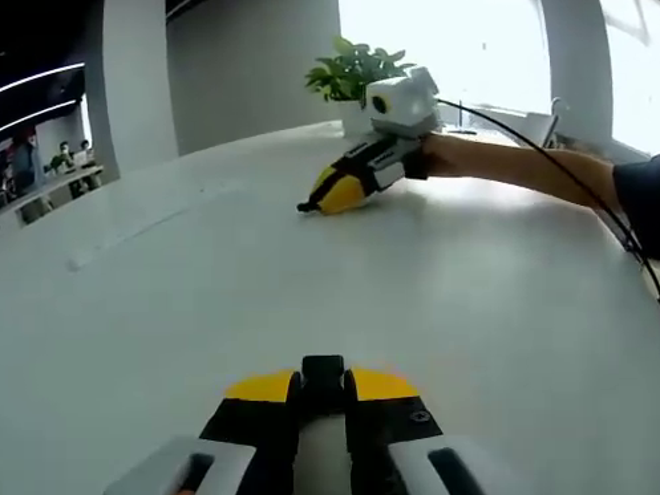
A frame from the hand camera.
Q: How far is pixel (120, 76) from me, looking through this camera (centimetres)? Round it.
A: 165 centimetres.
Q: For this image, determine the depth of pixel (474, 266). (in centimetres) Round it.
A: 21 centimetres.
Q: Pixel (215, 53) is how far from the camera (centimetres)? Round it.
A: 245 centimetres.
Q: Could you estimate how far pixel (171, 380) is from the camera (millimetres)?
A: 125 millimetres.
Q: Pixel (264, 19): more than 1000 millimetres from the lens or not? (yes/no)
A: Yes.
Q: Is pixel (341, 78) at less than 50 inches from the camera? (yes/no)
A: Yes.
